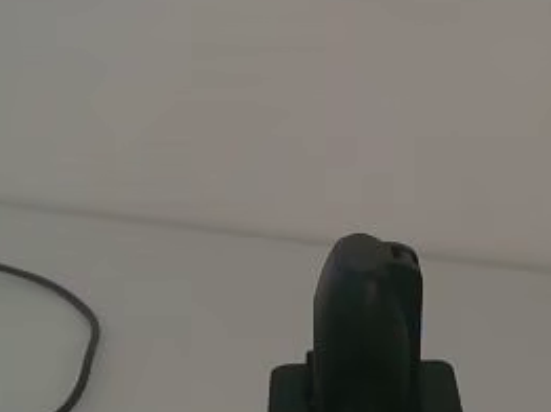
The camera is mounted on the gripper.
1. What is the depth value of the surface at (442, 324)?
17.8 inches
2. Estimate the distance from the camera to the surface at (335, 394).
6.1 inches
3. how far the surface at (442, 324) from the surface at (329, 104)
6.8 inches
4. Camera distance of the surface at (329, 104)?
21.6 inches
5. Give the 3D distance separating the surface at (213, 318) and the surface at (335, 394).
12.1 inches
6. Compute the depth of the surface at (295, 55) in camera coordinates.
21.1 inches
